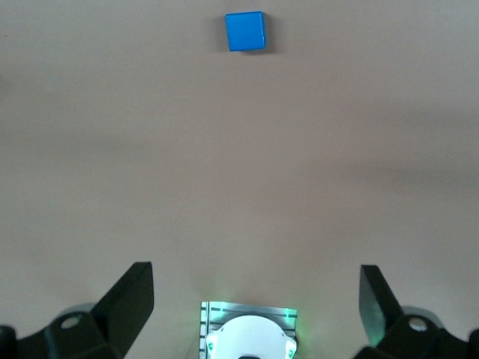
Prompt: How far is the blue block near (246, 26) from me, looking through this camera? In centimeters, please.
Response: 47.8 cm

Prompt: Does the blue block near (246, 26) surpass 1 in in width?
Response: yep

